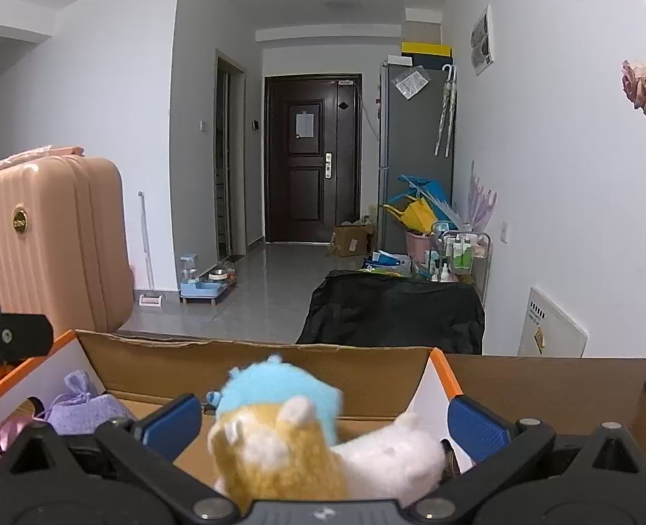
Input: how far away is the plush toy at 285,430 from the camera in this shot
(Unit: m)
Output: 0.10 meters
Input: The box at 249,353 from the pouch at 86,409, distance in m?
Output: 0.13 meters
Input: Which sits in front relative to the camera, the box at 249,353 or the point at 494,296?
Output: the box at 249,353
